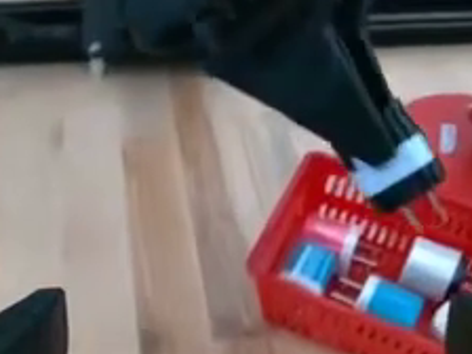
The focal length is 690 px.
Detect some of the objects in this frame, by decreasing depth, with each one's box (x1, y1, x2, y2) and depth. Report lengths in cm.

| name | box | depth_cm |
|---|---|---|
| red cylinder | [303, 215, 362, 268] | 43.0 |
| blue cylinder | [282, 242, 339, 295] | 41.1 |
| white cylinder | [398, 238, 468, 299] | 41.0 |
| blue cylinder | [356, 274, 426, 329] | 38.9 |

